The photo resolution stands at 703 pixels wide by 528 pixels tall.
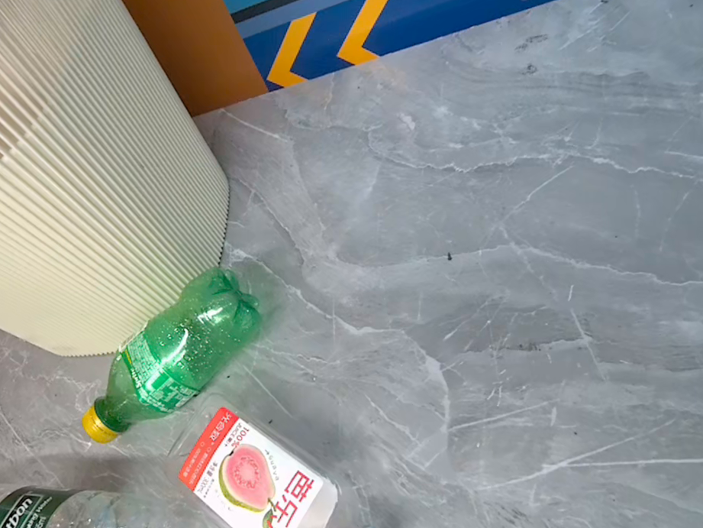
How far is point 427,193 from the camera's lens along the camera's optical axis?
44.0 centimetres

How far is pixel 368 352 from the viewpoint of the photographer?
379 mm

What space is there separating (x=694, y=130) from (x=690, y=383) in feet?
0.61

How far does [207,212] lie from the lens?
466 mm

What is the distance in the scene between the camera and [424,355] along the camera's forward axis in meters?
0.36

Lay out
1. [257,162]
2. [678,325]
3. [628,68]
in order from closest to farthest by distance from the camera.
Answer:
[678,325] < [628,68] < [257,162]

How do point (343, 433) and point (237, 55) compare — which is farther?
point (237, 55)

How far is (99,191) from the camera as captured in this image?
34.2 centimetres

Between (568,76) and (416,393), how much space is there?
0.954ft

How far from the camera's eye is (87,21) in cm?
33.9

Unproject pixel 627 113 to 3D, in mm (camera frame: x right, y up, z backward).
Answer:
(214, 107, -417)

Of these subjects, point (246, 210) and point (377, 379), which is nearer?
point (377, 379)

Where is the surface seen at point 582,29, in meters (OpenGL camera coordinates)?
(0.204, 0.191, -0.480)

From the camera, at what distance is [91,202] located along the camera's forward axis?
339mm

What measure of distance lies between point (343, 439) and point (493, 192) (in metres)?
0.22

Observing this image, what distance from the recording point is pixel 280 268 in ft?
1.47

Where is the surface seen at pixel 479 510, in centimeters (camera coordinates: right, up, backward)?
(7.7, -14.0, -29.9)

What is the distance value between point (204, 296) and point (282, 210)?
0.14 metres

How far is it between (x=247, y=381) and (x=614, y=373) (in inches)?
10.25

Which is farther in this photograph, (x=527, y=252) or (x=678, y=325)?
(x=527, y=252)

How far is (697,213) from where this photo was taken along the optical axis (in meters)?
0.35

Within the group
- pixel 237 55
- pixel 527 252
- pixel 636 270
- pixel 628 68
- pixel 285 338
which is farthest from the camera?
pixel 237 55

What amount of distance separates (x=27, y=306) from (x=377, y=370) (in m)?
0.27
